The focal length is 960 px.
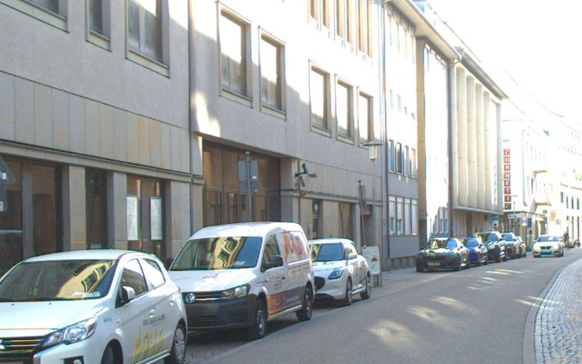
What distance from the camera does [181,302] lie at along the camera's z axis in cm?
1244

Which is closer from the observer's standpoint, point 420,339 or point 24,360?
point 24,360

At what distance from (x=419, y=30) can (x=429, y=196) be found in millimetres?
8357

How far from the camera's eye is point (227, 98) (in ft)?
81.4

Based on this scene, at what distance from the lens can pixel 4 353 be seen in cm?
936

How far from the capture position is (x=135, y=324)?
10650 millimetres

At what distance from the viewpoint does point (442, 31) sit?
57008mm

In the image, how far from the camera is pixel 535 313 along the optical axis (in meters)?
18.0

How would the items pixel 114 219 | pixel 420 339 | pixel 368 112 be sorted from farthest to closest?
1. pixel 368 112
2. pixel 114 219
3. pixel 420 339

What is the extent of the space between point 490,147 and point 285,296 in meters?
56.9

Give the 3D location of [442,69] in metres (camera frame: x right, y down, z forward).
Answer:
(8.77, -6.27, 55.89)

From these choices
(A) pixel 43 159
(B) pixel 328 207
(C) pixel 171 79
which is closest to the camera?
(A) pixel 43 159

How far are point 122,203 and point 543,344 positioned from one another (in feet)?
29.5

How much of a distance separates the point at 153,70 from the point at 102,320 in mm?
11459

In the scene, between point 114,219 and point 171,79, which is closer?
point 114,219

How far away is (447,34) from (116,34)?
43778mm

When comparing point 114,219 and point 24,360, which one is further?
point 114,219

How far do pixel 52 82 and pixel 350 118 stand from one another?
2207 centimetres

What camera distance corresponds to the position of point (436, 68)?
54.2m

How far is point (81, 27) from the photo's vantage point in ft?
57.4

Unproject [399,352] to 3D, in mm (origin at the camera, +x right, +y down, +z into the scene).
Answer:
(1413, 2118, 12441)

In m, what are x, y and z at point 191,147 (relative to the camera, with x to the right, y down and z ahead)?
(-2.31, -0.76, 22.82)

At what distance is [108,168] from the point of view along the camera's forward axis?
1831 cm
